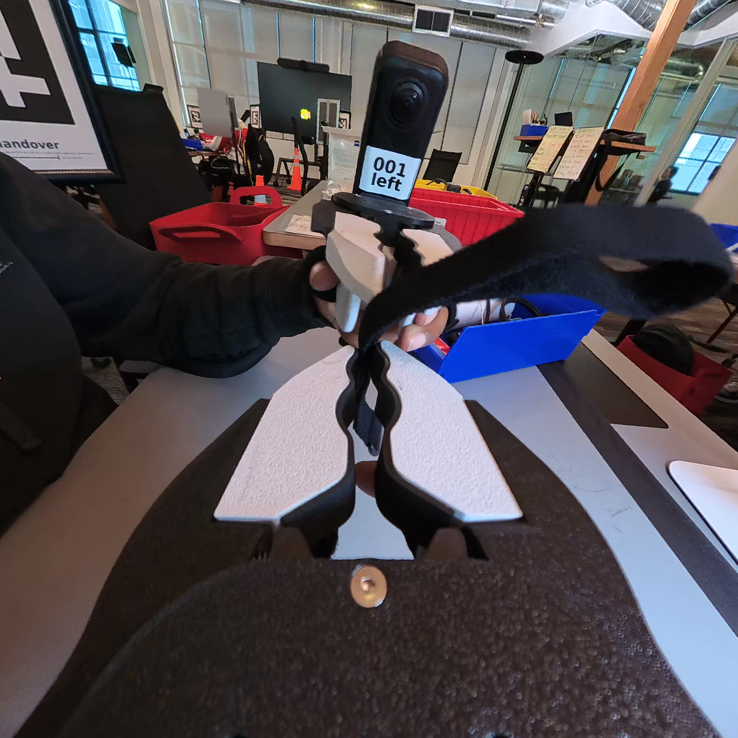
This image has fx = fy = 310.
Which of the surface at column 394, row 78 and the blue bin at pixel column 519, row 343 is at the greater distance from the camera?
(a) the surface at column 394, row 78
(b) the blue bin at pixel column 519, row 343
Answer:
(b)
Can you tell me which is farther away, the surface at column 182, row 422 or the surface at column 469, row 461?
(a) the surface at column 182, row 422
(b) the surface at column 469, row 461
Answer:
(a)
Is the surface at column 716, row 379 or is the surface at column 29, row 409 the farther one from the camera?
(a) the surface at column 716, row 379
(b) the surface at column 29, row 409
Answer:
(a)
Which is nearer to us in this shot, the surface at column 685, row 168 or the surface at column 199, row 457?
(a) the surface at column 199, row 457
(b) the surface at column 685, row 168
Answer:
(a)
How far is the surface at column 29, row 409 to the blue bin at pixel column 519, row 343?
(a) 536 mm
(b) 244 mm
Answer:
(a)
